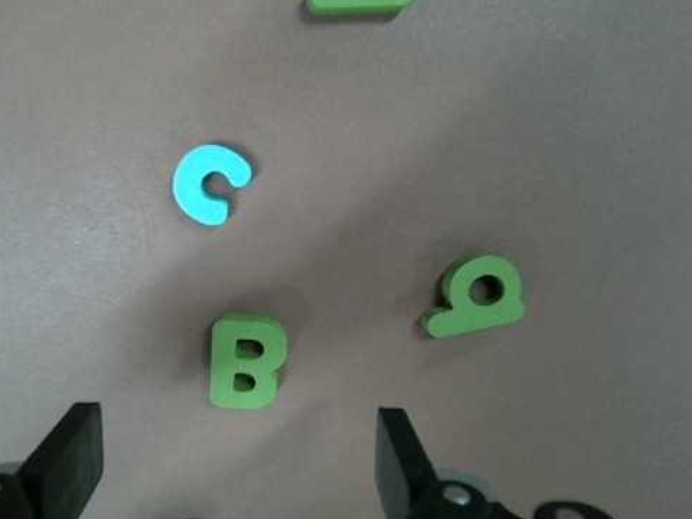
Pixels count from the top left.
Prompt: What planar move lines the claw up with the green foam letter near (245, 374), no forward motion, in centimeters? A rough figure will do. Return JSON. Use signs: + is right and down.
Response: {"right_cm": 0, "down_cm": -1}

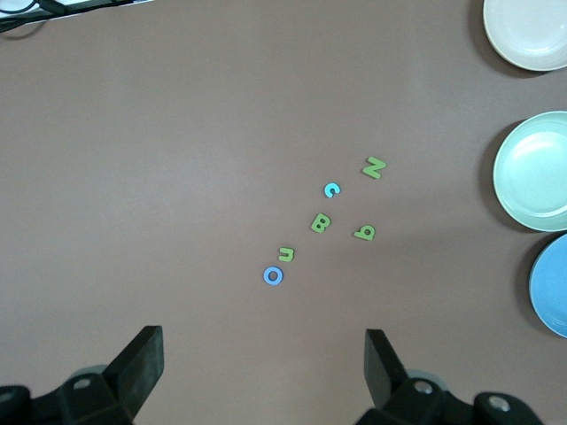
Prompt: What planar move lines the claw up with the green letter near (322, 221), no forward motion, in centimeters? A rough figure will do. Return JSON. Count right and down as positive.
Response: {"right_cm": 7, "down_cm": -1}

